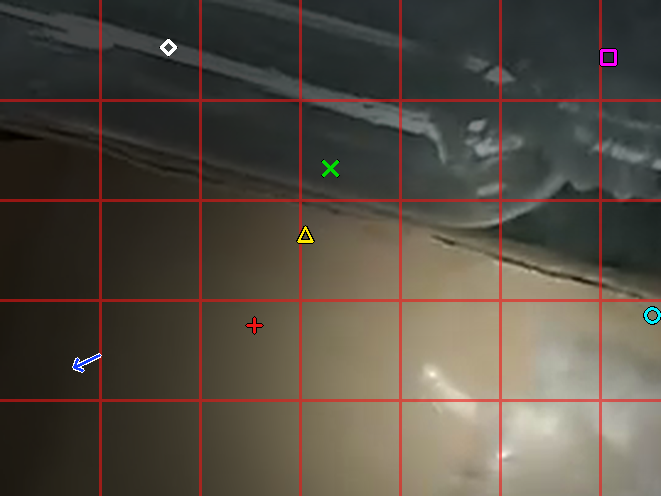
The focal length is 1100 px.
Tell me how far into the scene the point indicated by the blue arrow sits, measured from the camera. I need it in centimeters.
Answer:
roughly 19.7 cm
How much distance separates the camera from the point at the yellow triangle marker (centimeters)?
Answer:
roughly 19.4 cm
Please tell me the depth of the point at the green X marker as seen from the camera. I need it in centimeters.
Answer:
roughly 17.6 cm
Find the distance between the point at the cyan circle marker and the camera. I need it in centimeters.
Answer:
roughly 19.6 cm
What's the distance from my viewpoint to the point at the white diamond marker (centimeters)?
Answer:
roughly 18.8 cm
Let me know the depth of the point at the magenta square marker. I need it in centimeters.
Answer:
roughly 19.0 cm
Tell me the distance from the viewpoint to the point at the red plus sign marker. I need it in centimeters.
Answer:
roughly 19.7 cm
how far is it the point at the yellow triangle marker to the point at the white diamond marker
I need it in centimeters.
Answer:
roughly 4.0 cm
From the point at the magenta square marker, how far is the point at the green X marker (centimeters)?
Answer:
roughly 5.4 cm
